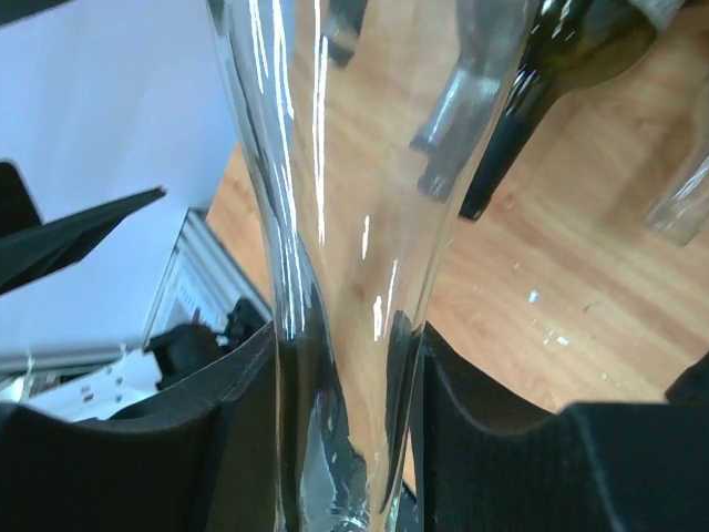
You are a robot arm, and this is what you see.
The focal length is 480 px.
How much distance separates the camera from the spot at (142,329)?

approx. 0.862 metres

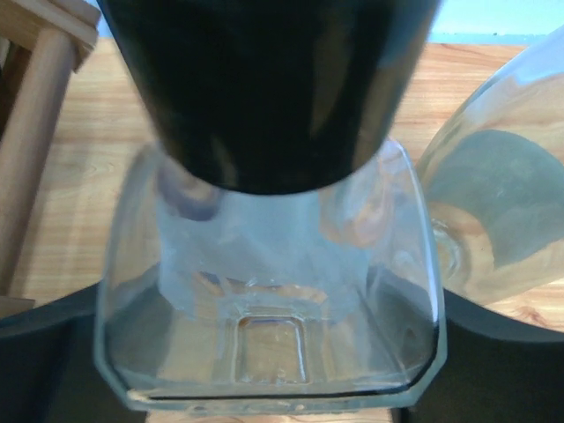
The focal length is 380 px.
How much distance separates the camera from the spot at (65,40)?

approx. 0.139 metres

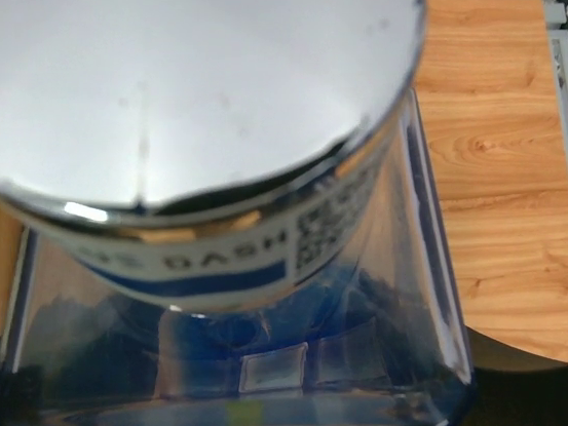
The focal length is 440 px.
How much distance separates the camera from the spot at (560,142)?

approx. 0.410 metres

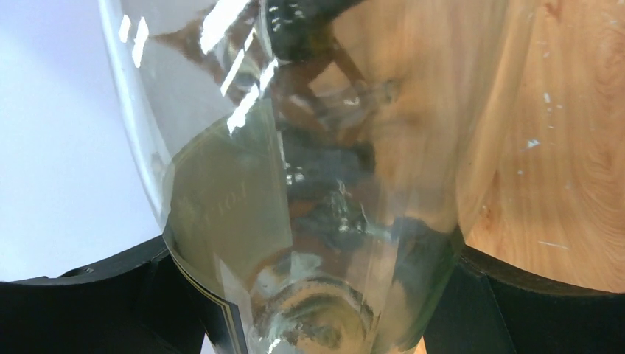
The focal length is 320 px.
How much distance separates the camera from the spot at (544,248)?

approx. 0.289 metres

